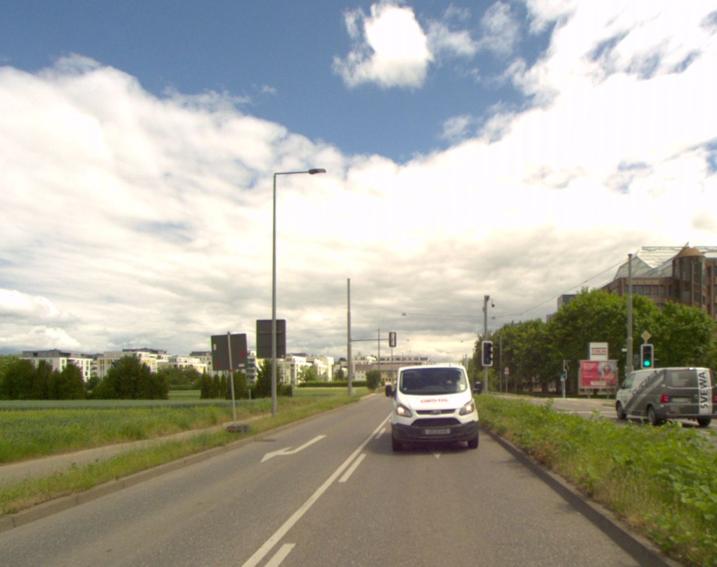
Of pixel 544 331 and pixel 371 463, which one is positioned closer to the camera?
pixel 371 463

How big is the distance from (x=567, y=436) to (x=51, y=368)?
6772 cm

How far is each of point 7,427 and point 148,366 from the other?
3974 centimetres

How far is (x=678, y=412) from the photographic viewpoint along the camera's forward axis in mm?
12590

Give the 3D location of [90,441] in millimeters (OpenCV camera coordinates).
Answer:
(-10049, 6096, 19318)

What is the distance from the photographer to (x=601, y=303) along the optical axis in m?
61.4

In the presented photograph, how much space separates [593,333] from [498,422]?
174 ft

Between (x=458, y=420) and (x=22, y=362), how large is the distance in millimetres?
66689

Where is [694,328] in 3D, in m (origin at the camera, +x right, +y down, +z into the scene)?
(34.91, 4.24, 46.09)

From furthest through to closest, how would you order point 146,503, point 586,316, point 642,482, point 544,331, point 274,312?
point 544,331 > point 586,316 > point 274,312 > point 146,503 > point 642,482

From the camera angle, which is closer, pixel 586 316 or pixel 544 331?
pixel 586 316

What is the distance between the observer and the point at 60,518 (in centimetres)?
633

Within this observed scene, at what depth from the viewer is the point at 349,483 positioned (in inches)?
308

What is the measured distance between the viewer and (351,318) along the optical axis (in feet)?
146

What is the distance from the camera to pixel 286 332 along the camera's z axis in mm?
20303

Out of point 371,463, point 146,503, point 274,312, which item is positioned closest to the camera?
point 146,503

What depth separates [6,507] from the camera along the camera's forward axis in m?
6.46

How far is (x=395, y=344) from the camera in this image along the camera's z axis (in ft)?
144

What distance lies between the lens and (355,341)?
44045 mm

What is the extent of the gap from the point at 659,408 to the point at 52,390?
65.4 m

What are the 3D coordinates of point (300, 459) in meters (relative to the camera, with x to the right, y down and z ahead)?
(-1.25, 3.87, 10.49)

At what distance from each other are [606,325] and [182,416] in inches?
1939

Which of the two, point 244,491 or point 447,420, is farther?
point 447,420
